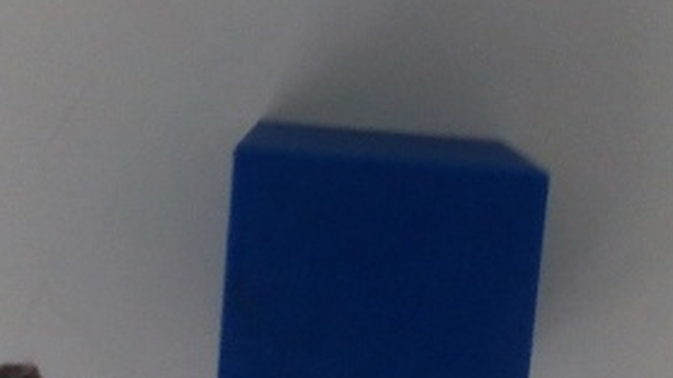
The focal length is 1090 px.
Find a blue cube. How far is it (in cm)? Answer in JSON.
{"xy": [383, 299], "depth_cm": 16.7}
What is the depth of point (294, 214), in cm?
16.7
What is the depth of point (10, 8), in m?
0.213
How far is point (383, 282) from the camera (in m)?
0.167
